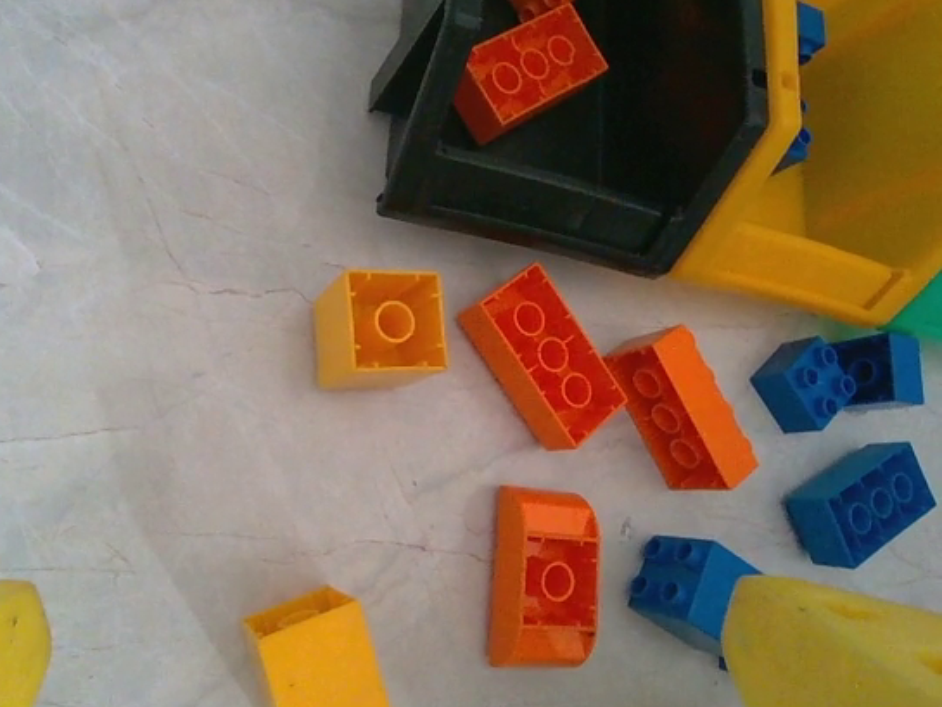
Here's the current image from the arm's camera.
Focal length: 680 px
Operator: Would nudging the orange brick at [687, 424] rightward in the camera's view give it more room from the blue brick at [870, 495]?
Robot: no
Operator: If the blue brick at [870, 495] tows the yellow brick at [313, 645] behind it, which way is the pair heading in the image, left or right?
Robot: right
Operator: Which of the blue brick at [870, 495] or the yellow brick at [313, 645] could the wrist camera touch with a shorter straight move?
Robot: the yellow brick
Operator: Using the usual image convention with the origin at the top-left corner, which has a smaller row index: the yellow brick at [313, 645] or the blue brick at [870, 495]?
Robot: the blue brick
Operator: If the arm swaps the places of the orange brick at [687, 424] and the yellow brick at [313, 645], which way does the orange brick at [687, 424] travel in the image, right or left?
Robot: left
